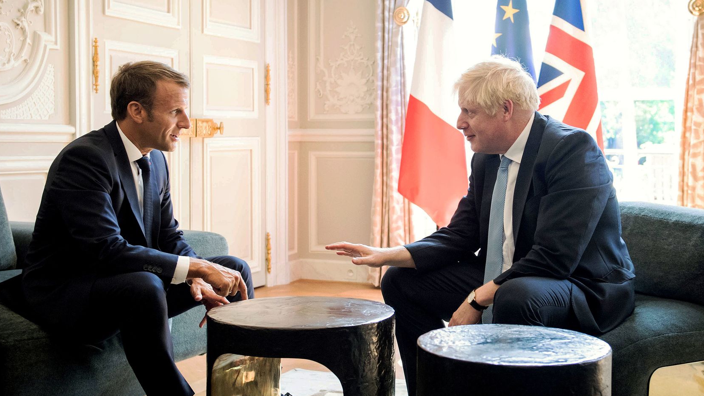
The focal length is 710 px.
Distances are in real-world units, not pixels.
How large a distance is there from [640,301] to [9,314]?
1762 mm

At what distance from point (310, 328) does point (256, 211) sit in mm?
2670

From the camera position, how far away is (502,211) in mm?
2079

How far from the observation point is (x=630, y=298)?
195 centimetres

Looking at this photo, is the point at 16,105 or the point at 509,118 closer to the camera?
the point at 509,118

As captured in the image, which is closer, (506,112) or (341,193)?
(506,112)

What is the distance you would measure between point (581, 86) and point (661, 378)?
214 cm

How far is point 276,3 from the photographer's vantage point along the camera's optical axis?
4246mm

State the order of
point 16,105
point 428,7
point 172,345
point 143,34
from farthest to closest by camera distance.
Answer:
point 428,7 > point 143,34 > point 16,105 > point 172,345

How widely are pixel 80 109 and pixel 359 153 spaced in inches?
73.0

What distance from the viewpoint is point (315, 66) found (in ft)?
14.7

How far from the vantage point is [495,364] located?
1.31m

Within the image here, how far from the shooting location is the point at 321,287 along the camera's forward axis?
432 cm

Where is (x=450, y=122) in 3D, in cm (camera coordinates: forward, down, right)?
(399, -43, 55)

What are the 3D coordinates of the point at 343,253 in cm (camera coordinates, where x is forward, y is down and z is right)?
(221, 17, -3)

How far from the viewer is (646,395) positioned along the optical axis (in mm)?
1857

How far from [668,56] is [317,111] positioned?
81.6 inches

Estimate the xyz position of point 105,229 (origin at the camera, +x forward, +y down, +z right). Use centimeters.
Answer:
(186, 8, -65)

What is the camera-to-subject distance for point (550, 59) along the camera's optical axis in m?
3.74

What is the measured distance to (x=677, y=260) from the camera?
6.80 ft

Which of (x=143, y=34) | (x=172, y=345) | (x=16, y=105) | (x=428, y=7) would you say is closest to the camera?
(x=172, y=345)

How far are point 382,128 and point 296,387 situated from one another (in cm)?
212
